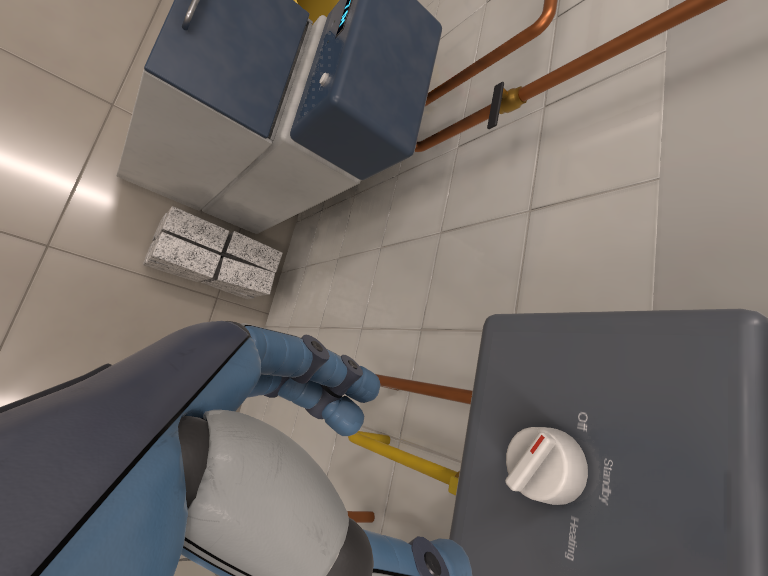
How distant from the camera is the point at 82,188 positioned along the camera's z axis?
1.124 m

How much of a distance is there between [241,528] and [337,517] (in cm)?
2.0

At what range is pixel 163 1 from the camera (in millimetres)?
1285

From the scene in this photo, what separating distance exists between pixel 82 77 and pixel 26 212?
0.419m

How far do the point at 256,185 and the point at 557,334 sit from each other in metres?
0.943

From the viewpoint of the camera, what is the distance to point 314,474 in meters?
0.080

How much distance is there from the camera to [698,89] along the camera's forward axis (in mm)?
507

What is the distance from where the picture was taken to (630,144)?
1.820 feet

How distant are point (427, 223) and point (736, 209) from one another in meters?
0.518

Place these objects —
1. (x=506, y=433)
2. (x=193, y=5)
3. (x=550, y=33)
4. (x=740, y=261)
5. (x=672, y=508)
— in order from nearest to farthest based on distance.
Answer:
(x=672, y=508), (x=506, y=433), (x=740, y=261), (x=193, y=5), (x=550, y=33)

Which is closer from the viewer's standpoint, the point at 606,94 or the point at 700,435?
the point at 700,435

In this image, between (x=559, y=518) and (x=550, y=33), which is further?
(x=550, y=33)

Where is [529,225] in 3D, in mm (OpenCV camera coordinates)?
(234, -101, 645)

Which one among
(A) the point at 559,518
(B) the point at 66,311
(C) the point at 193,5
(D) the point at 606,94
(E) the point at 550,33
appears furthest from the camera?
(B) the point at 66,311

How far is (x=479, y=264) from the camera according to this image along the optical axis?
70.3cm

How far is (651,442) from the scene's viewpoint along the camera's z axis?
177 mm

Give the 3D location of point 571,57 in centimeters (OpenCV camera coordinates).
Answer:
(32.4, -39.9, 69.3)

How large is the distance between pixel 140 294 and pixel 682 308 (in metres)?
1.291

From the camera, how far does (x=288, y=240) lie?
1489 millimetres

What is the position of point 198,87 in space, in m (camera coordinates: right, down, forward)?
(-0.334, -0.361, 0.722)

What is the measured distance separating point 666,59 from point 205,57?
0.746 meters

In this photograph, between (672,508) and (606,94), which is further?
(606,94)

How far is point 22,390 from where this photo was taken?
1020mm
